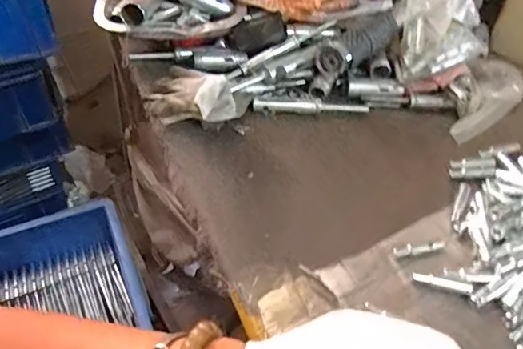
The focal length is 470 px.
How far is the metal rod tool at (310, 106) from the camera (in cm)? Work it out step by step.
Opposite edges: (252, 104), (370, 109)
Physical span parallel to the image plane ≈ 13.9 cm
Span in pixels = sqrt((370 - 252)^2 + (109 - 104)^2) = 118 px
Distance from the camera = focal length * physical span / span in pixels = 470 * 13.9 / 118 = 55.4 cm
